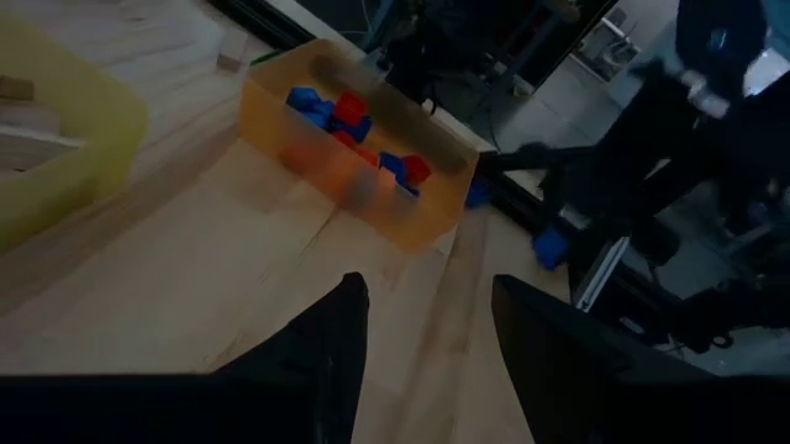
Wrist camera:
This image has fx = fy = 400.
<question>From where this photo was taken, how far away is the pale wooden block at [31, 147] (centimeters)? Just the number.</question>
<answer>26.2</answer>
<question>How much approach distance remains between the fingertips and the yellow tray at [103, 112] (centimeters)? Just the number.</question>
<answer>20.8</answer>
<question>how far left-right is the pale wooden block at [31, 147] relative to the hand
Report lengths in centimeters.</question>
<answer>25.4 left</answer>
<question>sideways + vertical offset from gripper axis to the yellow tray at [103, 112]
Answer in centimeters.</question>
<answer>23.0 left and 3.4 up</answer>
